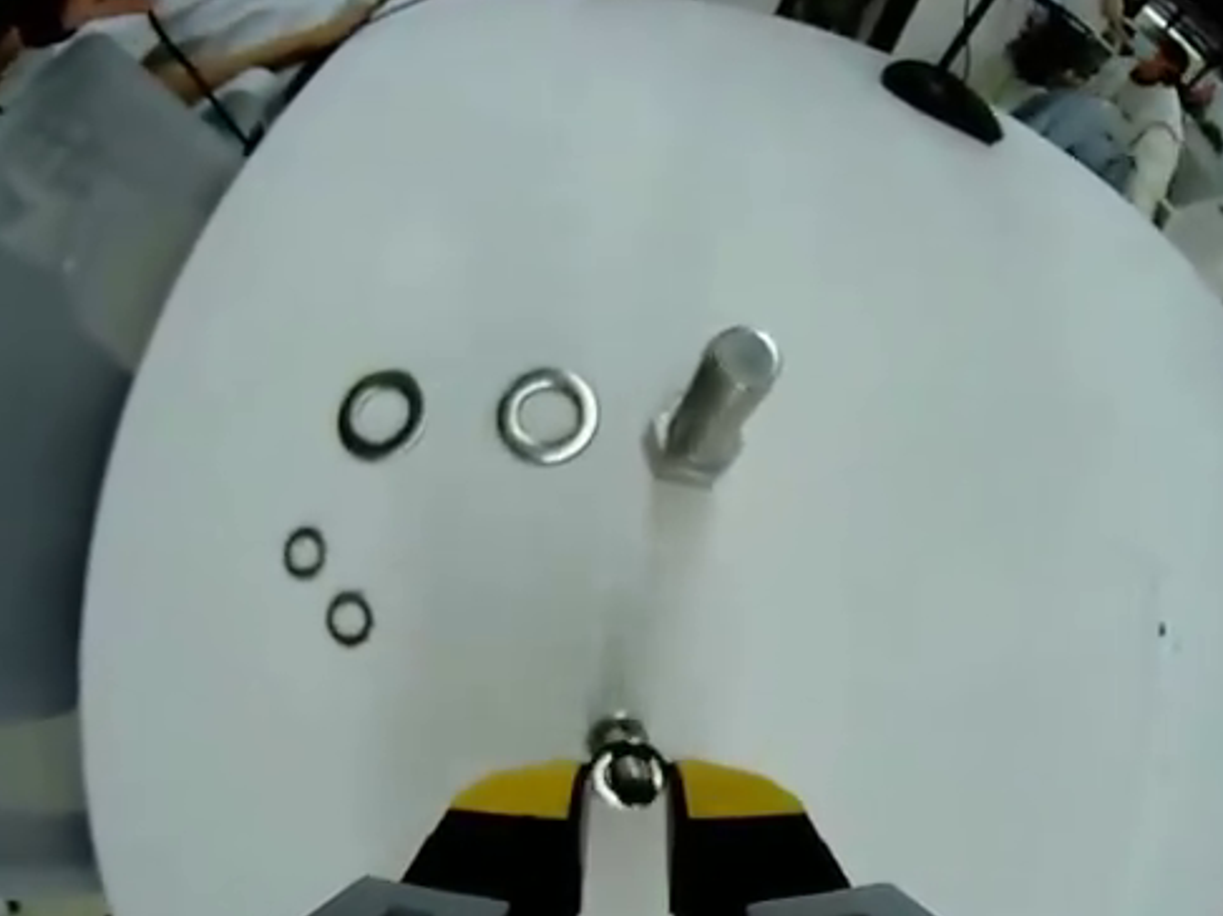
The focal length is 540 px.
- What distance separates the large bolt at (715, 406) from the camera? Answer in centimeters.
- 13.3 centimeters
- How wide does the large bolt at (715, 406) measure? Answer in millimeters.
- 19 millimeters
